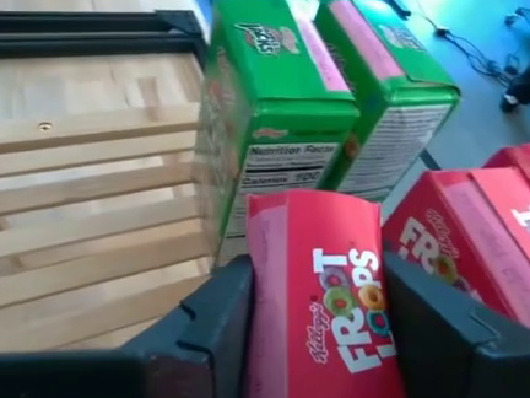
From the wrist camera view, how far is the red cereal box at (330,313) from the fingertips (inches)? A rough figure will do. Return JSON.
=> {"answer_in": 1}
